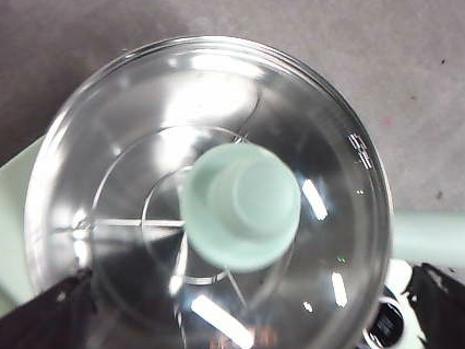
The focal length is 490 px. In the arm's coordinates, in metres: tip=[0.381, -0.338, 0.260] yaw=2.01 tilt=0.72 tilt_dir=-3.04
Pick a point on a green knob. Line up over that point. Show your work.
Green knob: pixel (239, 205)
Going straight down, the gripper lands at: (197, 298)
Offset right in the image ≈ 0.004 m
Offset up in the image ≈ 0.028 m
Image right, in the arm's axes = (cos(yaw), sin(yaw)) = (cos(2.01), sin(2.01)) = (-0.425, 0.905)
Image up, in the arm's axes = (-sin(yaw), cos(yaw)) = (-0.905, -0.425)
Move = offset right * image right + offset up * image up = 0.004 * (-0.425, 0.905) + 0.028 * (-0.905, -0.425) = (-0.027, -0.008) m
Target = tip + move = (0.381, -0.338) + (-0.027, -0.008) = (0.354, -0.346) m
Length of the move = sqrt((-0.027)^2 + (-0.008)^2) = 0.028 m
Lined up to begin with (within 0.02 m)? 0.028 >= 0.02, so no
